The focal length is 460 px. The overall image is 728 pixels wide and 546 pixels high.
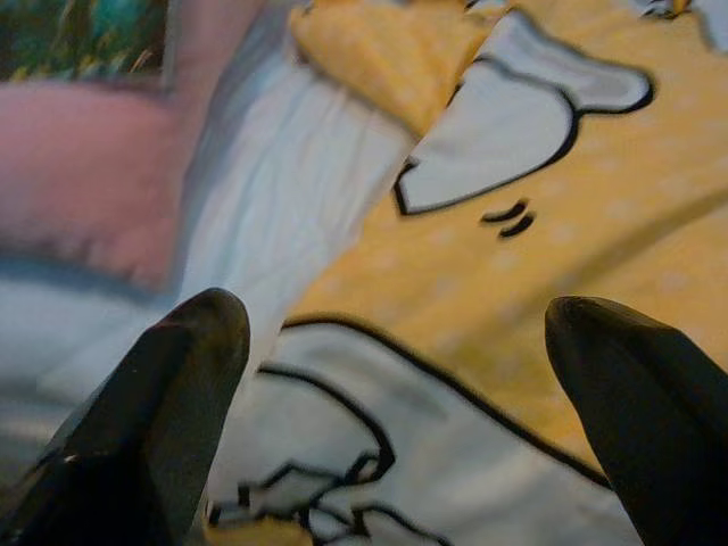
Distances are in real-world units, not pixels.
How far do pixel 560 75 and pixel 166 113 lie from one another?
0.227 metres

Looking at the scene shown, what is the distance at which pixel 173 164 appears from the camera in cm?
25.3

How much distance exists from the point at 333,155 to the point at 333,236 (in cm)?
7.3

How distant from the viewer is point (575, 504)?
199mm

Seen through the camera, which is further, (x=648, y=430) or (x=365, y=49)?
(x=365, y=49)

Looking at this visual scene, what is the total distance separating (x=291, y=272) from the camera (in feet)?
0.877

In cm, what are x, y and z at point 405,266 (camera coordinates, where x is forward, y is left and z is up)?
(22.0, -2.1, 0.2)

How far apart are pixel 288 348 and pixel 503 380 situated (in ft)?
0.326

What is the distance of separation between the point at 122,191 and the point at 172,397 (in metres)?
0.197

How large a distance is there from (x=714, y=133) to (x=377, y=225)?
0.574ft

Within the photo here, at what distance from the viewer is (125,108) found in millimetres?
238

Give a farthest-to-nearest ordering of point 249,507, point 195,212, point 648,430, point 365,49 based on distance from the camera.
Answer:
point 365,49 → point 195,212 → point 249,507 → point 648,430

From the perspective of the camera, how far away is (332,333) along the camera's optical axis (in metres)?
0.215

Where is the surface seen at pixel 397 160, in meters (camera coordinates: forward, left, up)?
(0.303, -0.024, 0.072)

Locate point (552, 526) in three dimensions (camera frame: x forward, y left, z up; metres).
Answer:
(0.204, -0.085, -0.112)

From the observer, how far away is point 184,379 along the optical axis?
7.0 cm

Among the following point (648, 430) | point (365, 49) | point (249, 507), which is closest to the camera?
point (648, 430)

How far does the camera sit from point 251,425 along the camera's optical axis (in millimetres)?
222

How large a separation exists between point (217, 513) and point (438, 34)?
34.7 centimetres

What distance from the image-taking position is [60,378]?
26.2 centimetres

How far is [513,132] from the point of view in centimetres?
25.5

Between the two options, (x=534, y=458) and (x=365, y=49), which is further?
(x=365, y=49)
